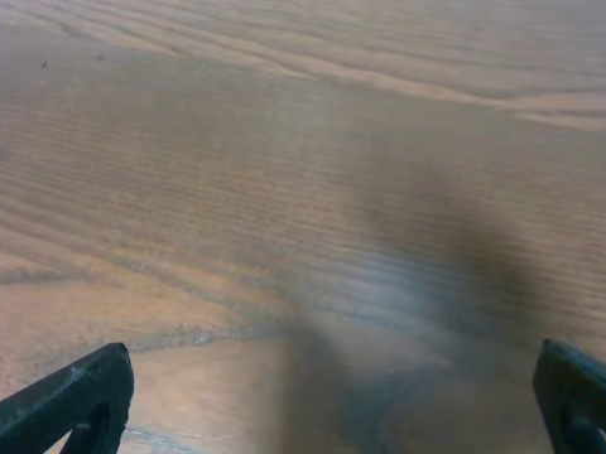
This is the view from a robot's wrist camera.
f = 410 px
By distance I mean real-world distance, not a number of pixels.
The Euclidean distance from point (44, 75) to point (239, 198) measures 7 inches.
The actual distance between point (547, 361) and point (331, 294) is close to 5 inches.
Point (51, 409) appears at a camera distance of 3 inches.
